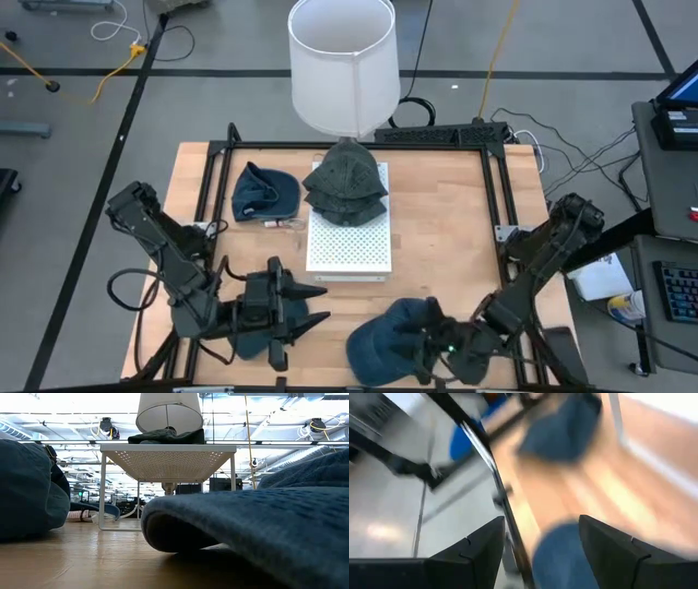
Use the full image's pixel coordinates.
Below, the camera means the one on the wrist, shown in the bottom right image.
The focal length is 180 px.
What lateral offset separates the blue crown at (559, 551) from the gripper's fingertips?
right by 4.6 centimetres
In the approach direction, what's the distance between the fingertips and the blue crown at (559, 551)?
13.9 centimetres
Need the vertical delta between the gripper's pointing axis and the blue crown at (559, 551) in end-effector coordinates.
down by 13.5 centimetres
